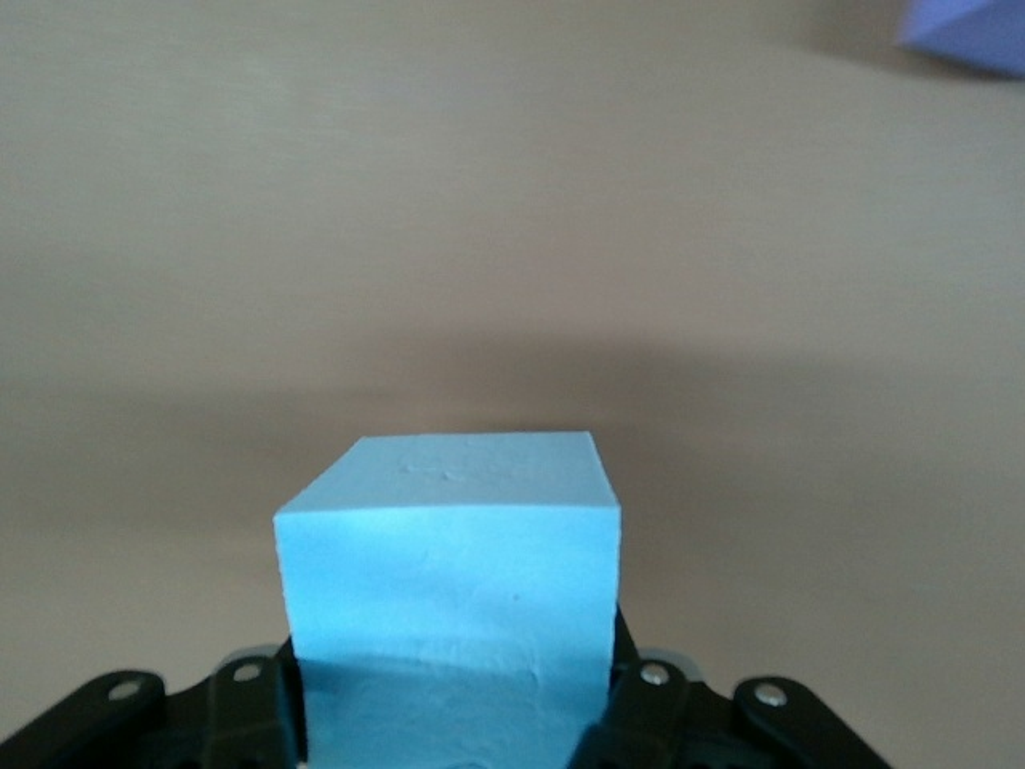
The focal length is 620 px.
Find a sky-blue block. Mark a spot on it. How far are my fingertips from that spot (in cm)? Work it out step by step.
Where the fingertips would meet: at (475, 612), depth ≈ 16.4 cm
Sky-blue block: at (450, 561), depth ≈ 11.2 cm
Forward = object depth − fingertip depth = 11.2 − 16.4 = -5.2 cm
Right of the fingertips ≈ -0.1 cm
Down from the fingertips ≈ -2.8 cm
Total distance = √(forward² + right² + down²) = √((-5.2)² + (-0.1)² + (-2.8)²) = 5.9 cm
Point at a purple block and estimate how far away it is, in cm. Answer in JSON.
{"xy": [980, 32], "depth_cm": 21.1}
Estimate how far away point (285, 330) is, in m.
0.24
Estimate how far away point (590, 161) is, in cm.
23.7
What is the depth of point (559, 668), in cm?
11.6
